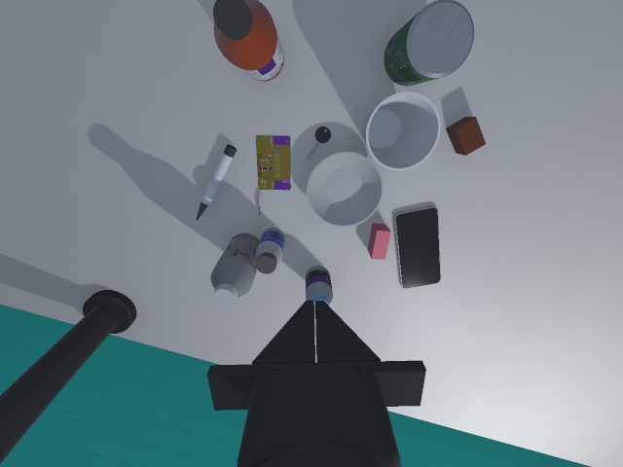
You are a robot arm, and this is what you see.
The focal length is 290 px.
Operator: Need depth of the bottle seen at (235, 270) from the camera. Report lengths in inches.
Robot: 16.1 inches
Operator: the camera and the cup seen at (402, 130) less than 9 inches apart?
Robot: No
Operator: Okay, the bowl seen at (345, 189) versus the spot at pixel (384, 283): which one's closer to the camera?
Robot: The bowl seen at (345, 189)
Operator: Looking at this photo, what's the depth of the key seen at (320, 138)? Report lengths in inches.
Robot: 18.0 inches
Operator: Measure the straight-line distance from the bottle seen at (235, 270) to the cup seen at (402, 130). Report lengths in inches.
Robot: 12.8 inches
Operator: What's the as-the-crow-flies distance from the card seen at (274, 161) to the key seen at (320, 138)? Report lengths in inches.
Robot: 3.3 inches
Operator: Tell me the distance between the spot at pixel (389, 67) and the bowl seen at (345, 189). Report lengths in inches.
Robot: 7.2 inches
